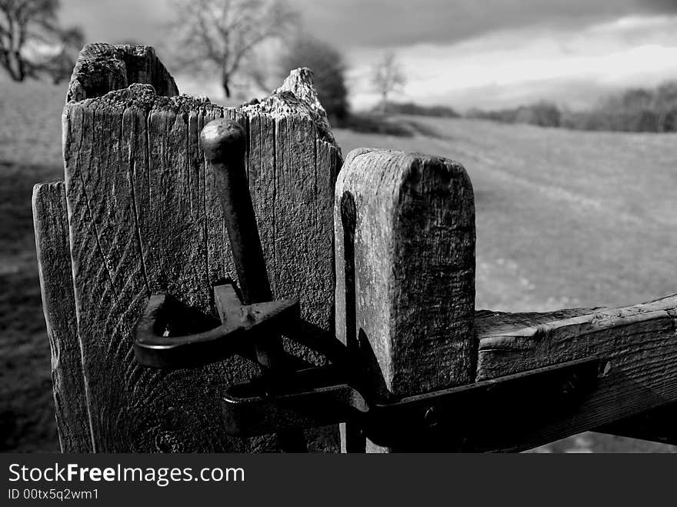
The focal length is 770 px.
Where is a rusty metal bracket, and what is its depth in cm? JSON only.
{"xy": [412, 412], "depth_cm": 60.1}
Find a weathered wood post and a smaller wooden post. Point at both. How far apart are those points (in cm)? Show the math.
Weathered wood post: pixel (169, 245), depth ≈ 58.8 cm
Smaller wooden post: pixel (405, 273), depth ≈ 57.4 cm
Offset in the image plane ≈ 18.1 cm
Depth offset = 58.8 − 57.4 = 1.4 cm
Total distance = √(offset in the image plane² + depth offset²) = √(18.1² + 1.4²) = 18.2 cm
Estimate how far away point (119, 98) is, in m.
0.566
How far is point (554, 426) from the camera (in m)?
0.685
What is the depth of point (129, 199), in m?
0.576
